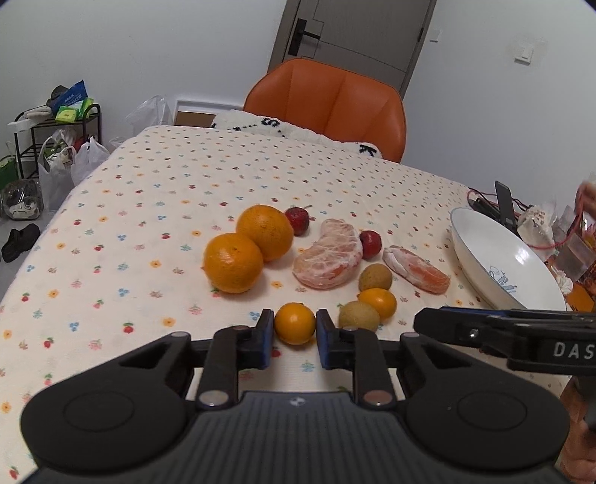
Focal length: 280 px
1. Looking from the camera, how much further away is the worktop at <156, 209> than the greenish fruit at <358, 316>?
0.062 m.
2. Does the surface at <370, 259> fall at a range of less than 0.4 m from the camera?
Yes.
3. How far is the surface at <426, 39> from me, looking through this camera?
1.310 m.
4. How far away from the viewer does the surface at <322, 185> sit?
0.354 m.
5. So how far away from us is the surface at <123, 283> in this picture?
0.161 m.
